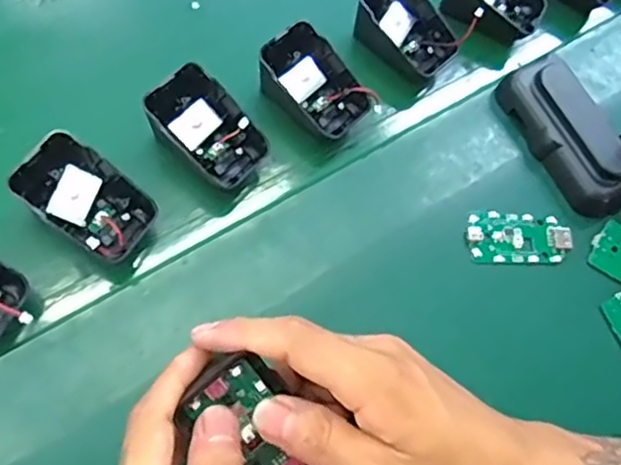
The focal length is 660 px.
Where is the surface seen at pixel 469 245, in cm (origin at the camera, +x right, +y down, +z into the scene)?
(9.4, 0.7, 38.8)

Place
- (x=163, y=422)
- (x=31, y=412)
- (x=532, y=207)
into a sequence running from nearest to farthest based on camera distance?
1. (x=163, y=422)
2. (x=31, y=412)
3. (x=532, y=207)

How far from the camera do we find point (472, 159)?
410mm

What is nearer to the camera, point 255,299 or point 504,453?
point 504,453

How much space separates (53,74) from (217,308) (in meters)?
0.279

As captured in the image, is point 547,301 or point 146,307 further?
point 547,301

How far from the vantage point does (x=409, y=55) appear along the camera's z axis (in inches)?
16.90

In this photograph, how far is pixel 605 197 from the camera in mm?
401

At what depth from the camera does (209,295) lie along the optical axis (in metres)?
0.354

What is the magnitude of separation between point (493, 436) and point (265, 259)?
0.152m

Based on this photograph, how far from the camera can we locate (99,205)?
357 millimetres

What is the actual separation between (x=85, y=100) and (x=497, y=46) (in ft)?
1.038

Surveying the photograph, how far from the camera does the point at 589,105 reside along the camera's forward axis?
418 millimetres

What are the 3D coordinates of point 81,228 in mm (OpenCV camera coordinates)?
(-121, -2, 347)

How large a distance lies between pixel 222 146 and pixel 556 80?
0.216m

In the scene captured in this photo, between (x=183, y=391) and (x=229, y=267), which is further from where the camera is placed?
(x=229, y=267)

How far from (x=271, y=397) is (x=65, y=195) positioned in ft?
0.518

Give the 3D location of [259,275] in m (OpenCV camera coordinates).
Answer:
(-0.028, 0.024, 0.362)

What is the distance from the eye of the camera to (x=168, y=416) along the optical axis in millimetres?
262

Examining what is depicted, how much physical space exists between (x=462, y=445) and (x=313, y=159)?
0.681 feet

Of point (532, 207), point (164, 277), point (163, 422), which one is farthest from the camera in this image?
point (532, 207)

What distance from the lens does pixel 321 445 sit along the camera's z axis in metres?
0.270

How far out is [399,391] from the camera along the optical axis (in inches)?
10.53
